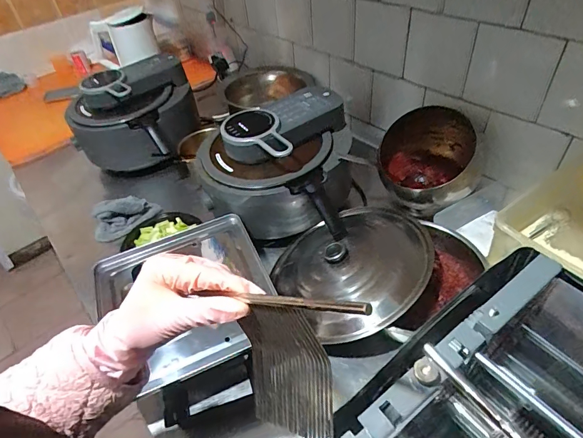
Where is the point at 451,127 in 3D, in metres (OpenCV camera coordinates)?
(0.344, -0.195, 0.823)

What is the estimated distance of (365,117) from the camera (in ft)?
3.385

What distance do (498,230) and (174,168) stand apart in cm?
75.5

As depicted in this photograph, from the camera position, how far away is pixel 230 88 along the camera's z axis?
113.2 cm

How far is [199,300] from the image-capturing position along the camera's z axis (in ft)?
1.016

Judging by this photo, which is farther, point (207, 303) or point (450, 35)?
point (450, 35)

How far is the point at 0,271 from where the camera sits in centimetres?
188.7

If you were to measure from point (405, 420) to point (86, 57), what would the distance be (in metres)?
1.567

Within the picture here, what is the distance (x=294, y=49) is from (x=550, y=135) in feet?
2.609

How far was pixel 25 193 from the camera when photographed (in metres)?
1.420

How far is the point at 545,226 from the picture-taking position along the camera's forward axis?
69.7 cm

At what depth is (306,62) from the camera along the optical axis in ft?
3.419

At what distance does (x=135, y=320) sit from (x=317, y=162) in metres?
0.508

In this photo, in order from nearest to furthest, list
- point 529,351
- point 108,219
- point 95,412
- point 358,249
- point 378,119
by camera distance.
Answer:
point 95,412, point 529,351, point 358,249, point 108,219, point 378,119

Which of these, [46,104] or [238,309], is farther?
[46,104]

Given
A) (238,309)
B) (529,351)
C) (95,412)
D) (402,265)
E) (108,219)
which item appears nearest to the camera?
(238,309)

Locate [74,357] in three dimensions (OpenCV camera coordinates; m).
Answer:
(-0.187, 0.119, 0.330)

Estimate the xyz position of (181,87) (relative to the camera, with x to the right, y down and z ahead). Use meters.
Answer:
(-0.289, -0.346, 1.013)

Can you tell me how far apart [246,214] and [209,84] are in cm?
70.1

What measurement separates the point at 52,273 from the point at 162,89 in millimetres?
1335

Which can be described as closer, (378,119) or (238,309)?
(238,309)

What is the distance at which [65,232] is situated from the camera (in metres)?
1.553

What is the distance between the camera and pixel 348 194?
829 millimetres
